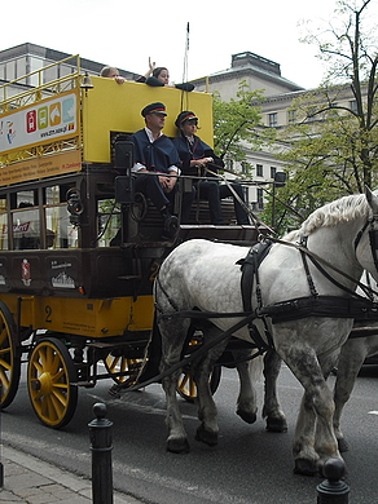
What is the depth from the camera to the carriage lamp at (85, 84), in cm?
719.9
